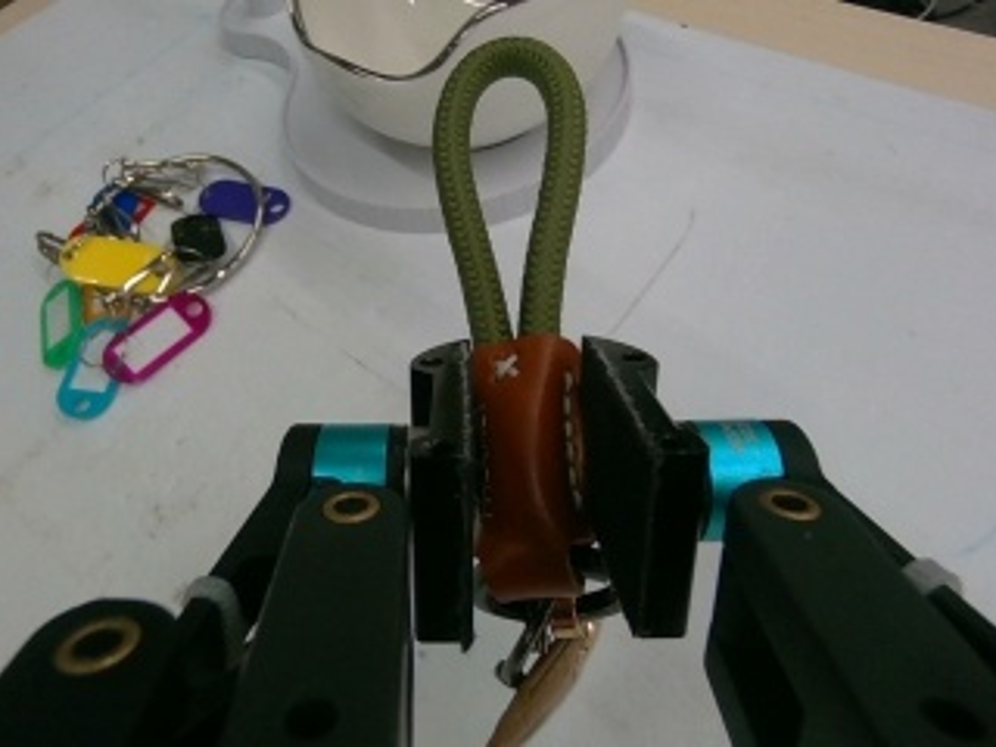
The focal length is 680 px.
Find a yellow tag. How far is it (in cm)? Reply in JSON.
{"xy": [110, 263], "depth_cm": 29.1}
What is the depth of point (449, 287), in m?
0.274
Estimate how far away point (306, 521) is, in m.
0.067
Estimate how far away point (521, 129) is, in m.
0.274
